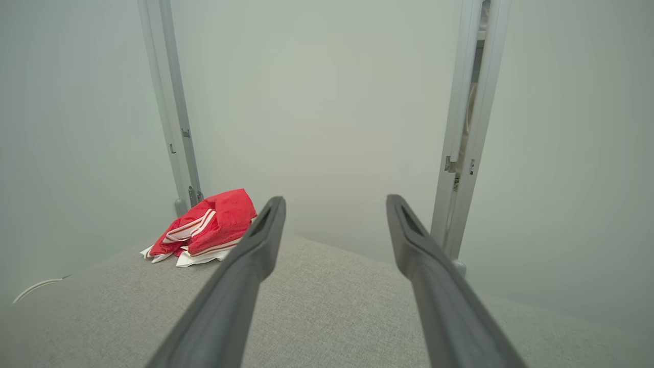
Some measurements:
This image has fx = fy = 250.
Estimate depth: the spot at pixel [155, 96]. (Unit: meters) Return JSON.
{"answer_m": 0.867}

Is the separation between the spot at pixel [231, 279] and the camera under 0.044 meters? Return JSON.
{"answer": false}

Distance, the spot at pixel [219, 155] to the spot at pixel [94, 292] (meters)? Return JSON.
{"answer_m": 0.689}

